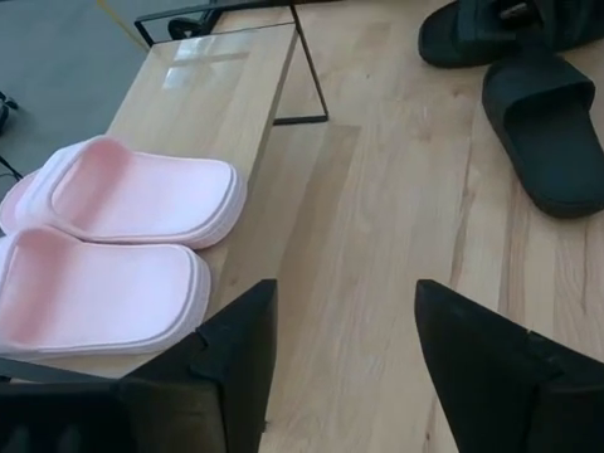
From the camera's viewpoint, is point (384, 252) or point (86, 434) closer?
point (86, 434)

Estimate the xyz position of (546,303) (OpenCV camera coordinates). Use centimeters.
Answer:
(22.9, 7.2, 37.0)

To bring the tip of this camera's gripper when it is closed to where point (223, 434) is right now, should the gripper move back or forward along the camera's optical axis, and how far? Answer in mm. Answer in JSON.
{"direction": "back", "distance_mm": 47}

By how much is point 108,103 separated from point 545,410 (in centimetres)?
250.4

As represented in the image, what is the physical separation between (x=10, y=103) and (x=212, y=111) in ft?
8.66

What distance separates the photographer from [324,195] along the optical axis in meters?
0.51

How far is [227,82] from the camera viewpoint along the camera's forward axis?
446 mm

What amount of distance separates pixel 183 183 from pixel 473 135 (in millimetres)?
348

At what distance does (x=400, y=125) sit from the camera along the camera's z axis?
531 millimetres

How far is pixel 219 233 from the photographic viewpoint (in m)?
0.32

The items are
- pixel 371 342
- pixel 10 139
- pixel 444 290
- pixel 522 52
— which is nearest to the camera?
pixel 444 290

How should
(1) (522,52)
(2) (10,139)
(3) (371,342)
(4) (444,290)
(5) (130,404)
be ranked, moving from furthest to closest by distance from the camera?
(2) (10,139) > (1) (522,52) > (3) (371,342) > (4) (444,290) > (5) (130,404)

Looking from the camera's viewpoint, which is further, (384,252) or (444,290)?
(384,252)

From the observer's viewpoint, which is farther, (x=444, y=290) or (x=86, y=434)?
(x=444, y=290)

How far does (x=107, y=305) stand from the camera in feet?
1.00

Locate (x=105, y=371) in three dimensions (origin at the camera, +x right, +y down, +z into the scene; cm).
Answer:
(-14.3, 10.6, 29.7)

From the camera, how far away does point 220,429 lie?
0.06 meters

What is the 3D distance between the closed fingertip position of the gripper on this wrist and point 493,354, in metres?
0.04

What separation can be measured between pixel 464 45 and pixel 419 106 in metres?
0.10

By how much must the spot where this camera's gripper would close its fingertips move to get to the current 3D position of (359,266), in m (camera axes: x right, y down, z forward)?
(0.050, 0.024, 0.339)

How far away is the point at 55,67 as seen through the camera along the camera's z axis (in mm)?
2579

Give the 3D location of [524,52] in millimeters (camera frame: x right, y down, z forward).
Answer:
(270, -212, 485)

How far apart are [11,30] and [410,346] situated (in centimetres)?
382.6

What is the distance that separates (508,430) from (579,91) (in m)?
0.47

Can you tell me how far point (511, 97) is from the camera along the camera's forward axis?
0.43 meters

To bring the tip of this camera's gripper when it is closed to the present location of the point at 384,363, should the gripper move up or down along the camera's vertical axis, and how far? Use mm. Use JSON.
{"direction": "down", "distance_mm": 112}

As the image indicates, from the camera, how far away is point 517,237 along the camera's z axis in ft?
1.34
